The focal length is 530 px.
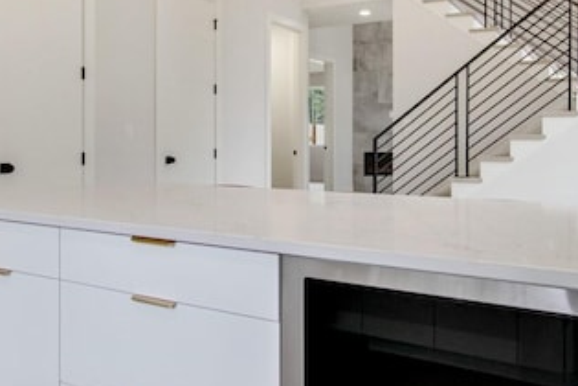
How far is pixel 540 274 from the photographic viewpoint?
32.3 inches

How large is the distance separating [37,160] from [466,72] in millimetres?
4115

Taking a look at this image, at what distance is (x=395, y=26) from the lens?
558 centimetres

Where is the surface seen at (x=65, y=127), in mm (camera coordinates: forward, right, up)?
(3472, -1479, 442)

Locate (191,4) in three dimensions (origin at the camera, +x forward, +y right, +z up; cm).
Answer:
(457, -87, 169)

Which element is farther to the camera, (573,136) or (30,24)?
(573,136)

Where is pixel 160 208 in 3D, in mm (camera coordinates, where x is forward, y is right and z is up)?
(1507, -362, -37)

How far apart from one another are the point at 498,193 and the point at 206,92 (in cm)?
268

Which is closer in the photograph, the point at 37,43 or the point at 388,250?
the point at 388,250

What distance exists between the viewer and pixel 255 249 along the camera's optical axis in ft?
3.59

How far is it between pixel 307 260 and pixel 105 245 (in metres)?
0.57

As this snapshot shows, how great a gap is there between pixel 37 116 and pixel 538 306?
3230mm

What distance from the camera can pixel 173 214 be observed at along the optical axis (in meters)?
1.40

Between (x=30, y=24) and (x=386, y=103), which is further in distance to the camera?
(x=386, y=103)

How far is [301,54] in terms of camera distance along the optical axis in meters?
6.26

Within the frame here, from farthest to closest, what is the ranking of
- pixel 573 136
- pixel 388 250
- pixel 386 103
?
pixel 386 103, pixel 573 136, pixel 388 250

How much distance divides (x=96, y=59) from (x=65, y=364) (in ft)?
8.92

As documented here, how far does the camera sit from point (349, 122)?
894 centimetres

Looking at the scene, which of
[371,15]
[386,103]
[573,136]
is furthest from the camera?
[386,103]

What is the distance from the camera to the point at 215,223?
1.26m

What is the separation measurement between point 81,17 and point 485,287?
3439 millimetres

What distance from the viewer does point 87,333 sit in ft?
4.60

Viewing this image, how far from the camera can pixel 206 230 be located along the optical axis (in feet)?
3.81
